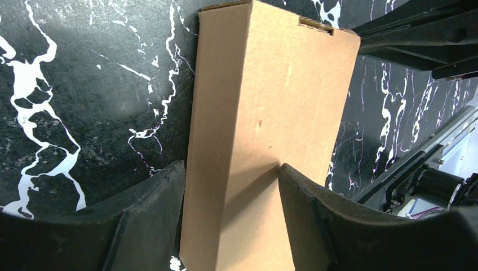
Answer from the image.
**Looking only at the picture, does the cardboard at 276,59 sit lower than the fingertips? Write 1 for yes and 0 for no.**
0

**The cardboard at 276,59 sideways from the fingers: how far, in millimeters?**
right by 24 mm

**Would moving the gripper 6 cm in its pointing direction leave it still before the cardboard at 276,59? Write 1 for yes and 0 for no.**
0

